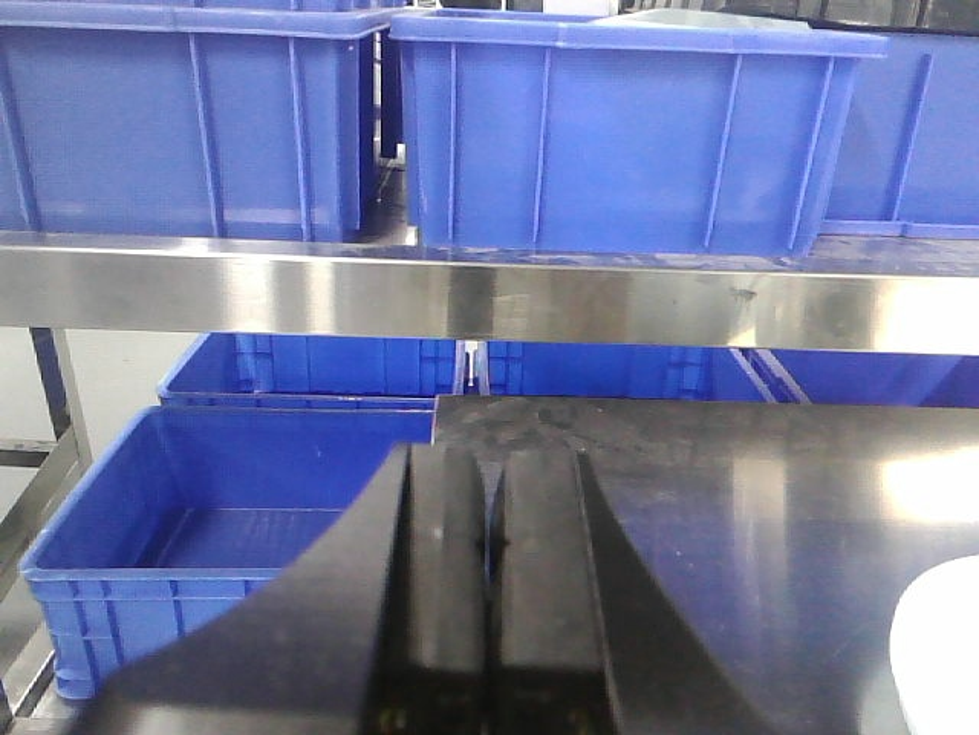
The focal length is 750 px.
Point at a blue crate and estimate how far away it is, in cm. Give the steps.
Position in the image: (562, 133)
Edges: (406, 126), (837, 145)
Span in pixels = sqrt((837 - 406)^2 + (145 - 126)^2) = 431 px
Physical span: about 32.1 cm
Distance from the camera = focal length * physical span / span in pixels = 750 * 32.1 / 431 = 55.9 cm
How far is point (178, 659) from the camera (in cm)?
6.3
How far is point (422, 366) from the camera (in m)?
1.37
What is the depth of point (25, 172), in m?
0.54
